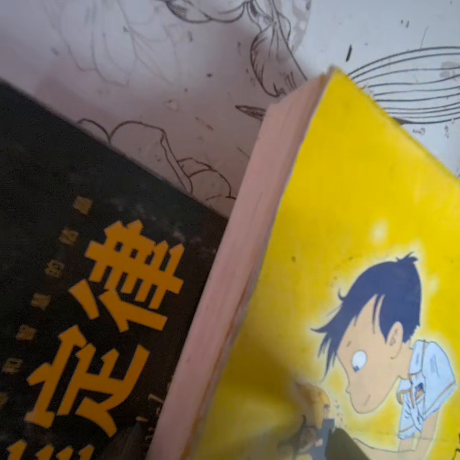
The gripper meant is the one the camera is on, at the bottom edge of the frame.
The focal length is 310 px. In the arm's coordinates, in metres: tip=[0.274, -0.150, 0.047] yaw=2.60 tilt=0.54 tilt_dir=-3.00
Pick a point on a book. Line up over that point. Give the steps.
Book: at (13, 354)
Spot straight below the gripper: (231, 448)
Gap right in the image ≈ -0.053 m
Gap up in the image ≈ 0.035 m
Image right, in the arm's axes = (cos(yaw), sin(yaw)) = (cos(2.60), sin(2.60)) = (-0.857, 0.516)
Image up, in the arm's axes = (-sin(yaw), cos(yaw)) = (-0.516, -0.857)
Move = gap right × image right + gap up × image up = -0.053 × (-0.857, 0.516) + 0.035 × (-0.516, -0.857) = (0.027, -0.057) m
Goal = tip + move = (0.274, -0.150) + (0.027, -0.057) = (0.301, -0.207) m
Length of the move = √(0.027² + (-0.057)²) = 0.063 m
Already lined up (within 0.02 m)? 0.063 ≥ 0.02, so no
